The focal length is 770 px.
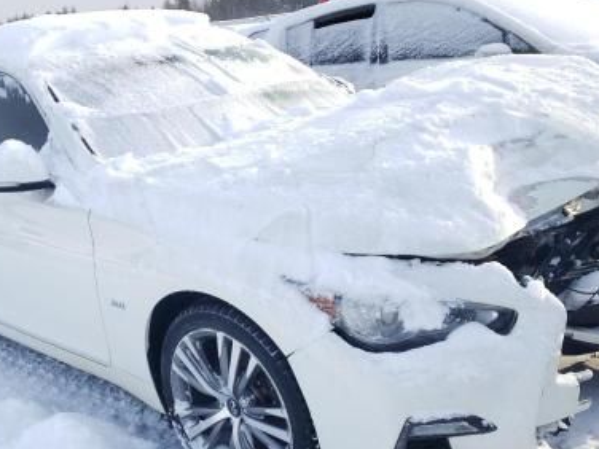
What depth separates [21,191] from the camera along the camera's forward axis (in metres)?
3.06

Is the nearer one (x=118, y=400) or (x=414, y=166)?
(x=414, y=166)

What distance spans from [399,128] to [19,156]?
149 centimetres

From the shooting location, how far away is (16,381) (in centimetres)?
367

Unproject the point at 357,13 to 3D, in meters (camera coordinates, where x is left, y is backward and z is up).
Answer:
(-0.45, -6.24, 1.66)

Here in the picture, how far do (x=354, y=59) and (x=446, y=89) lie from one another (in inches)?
122

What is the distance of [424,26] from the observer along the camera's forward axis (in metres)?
5.86

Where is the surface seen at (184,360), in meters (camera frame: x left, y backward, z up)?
(0.41, -2.68, -0.48)

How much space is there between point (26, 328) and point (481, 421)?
6.94 ft

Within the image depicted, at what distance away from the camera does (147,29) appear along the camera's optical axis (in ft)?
13.4

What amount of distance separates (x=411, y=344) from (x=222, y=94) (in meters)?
1.97

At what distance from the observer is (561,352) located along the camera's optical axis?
2.46m

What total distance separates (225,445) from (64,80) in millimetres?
1794

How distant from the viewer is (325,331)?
2.21m

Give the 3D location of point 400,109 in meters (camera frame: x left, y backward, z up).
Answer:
(-0.39, -3.08, 0.45)

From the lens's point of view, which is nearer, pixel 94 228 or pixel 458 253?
pixel 458 253

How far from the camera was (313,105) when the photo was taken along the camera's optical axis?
3.88 metres

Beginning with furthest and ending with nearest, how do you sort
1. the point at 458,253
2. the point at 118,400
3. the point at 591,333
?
the point at 118,400 > the point at 591,333 > the point at 458,253

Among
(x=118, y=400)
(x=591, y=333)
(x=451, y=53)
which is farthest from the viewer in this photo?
(x=451, y=53)

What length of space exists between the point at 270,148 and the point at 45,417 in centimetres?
148

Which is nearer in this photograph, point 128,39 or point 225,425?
point 225,425

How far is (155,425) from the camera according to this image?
3.15 meters

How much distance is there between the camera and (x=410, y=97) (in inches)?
127
